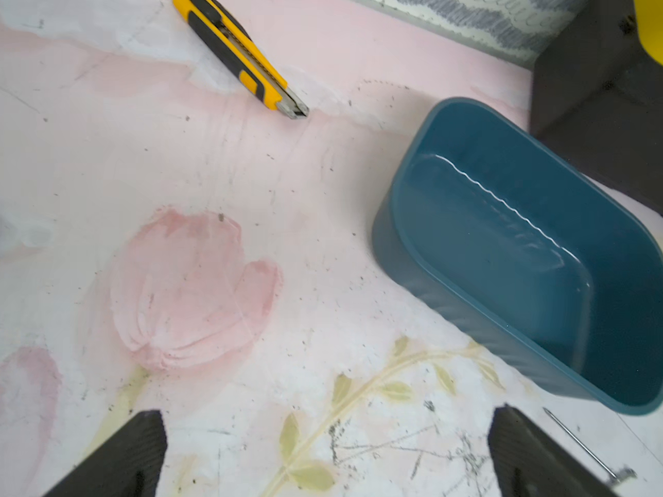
<question>Which way is the yellow utility knife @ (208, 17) from the gripper, left or right? Answer in a sentence.</question>
<answer>Aligning the TCP with the yellow utility knife requires a shift to the left.</answer>
<question>tcp to the yellow utility knife along the approach axis, how far
In cm, please. Round it. Answer in a sentence.</question>
<answer>The along-axis distance from the fingertips to the yellow utility knife works out to 28 centimeters.</answer>
